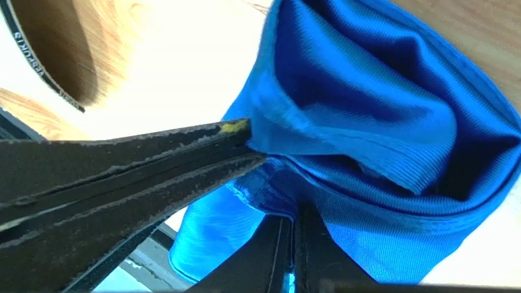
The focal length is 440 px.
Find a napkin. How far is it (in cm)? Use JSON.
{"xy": [383, 90], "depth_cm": 10.8}
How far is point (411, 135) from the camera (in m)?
0.107
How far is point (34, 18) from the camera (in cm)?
22.6
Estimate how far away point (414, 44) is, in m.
0.106
